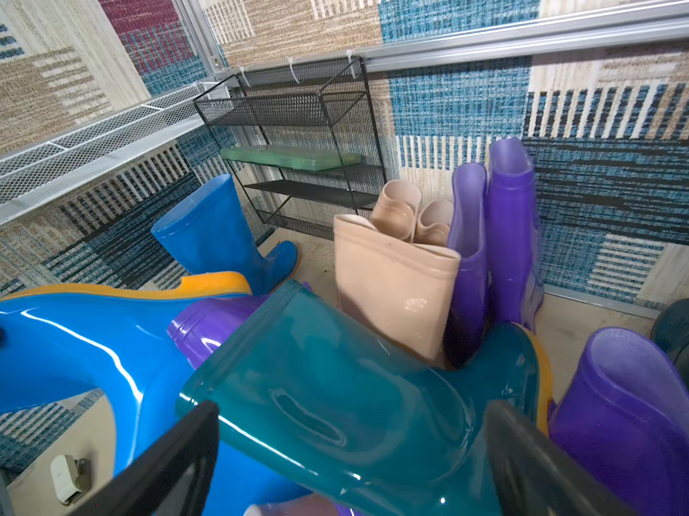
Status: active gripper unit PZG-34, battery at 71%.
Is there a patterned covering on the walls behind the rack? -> Yes, a patchwork-like pattern.
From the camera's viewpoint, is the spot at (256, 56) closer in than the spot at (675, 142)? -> Nope.
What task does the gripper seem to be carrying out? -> It seems to be picking up or sorting rubber boots from a pile.
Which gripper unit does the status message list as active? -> The active gripper unit is PZG-34.
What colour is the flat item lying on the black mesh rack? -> Green
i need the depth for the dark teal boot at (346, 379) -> About 23.9 cm.
